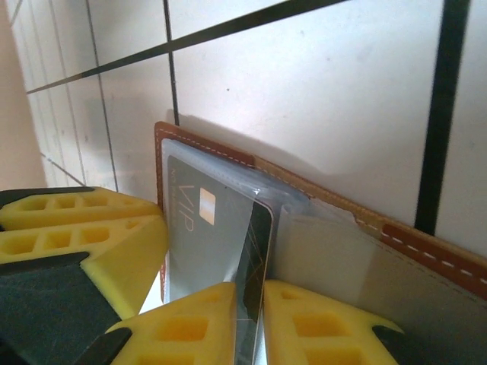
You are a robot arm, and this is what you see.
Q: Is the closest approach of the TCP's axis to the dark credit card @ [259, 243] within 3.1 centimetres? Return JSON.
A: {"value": true}
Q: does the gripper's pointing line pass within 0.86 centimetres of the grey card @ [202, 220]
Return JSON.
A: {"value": false}
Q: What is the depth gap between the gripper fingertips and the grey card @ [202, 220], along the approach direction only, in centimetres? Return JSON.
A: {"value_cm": 2.2}
